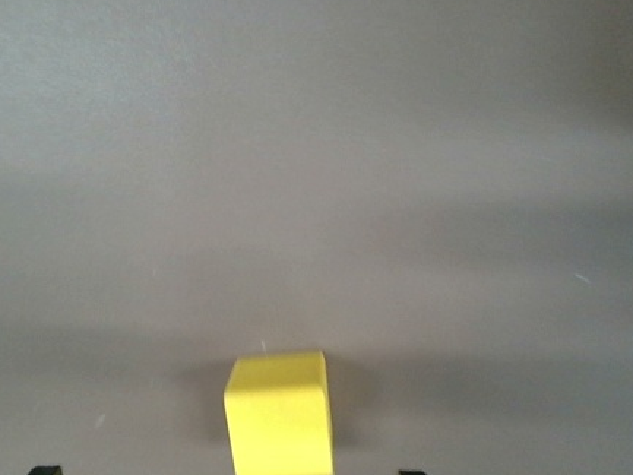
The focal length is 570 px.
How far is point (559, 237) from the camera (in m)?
0.294
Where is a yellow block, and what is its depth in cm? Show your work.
Position in the image: (277, 407)
Opposite edges: (228, 424), (329, 416)
Span in pixels = √((329 - 228)² + (424 - 416)²) = 101 px
Physical span ≈ 5.0 cm
Distance from the camera = focal length × physical span / span in pixels = 570 × 5.0 / 101 = 28.2 cm
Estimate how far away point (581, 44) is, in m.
0.271
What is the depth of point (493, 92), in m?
0.279
